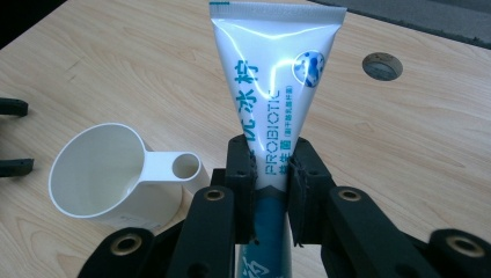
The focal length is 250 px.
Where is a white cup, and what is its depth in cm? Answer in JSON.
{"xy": [116, 182], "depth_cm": 25.6}
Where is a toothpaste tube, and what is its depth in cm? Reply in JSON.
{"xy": [275, 37], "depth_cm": 7.8}
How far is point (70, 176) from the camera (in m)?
0.202
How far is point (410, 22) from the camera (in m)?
1.169
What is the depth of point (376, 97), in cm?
30.4
